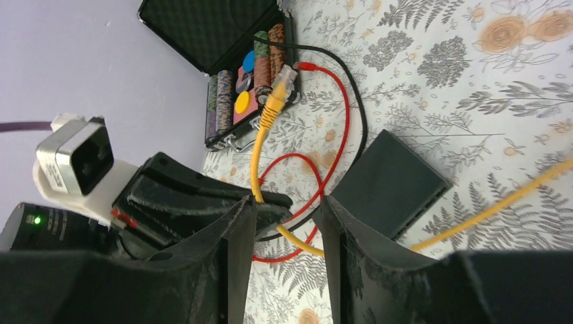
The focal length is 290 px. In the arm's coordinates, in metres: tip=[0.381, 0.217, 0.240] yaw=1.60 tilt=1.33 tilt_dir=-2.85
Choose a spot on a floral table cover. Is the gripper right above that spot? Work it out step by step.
Floral table cover: pixel (460, 63)
Going straight down, the gripper lands at: (457, 233)
Error right in the image ~ 0.039 m
Error up in the image ~ 0.187 m
Image right, in the arm's axes = (cos(yaw), sin(yaw)) = (cos(1.60), sin(1.60)) = (-0.029, 1.000)
Image up, in the arm's axes = (-sin(yaw), cos(yaw)) = (-1.000, -0.029)
Move = error right * image right + error up * image up = 0.039 * (-0.029, 1.000) + 0.187 * (-1.000, -0.029) = (-0.188, 0.034) m
Goal = tip + move = (0.381, 0.217) + (-0.188, 0.034) = (0.193, 0.251) m
Distance to move = sqrt((-0.188)**2 + 0.034**2) = 0.191 m
Lined up (within 0.02 m)? 0.191 >= 0.02, so no
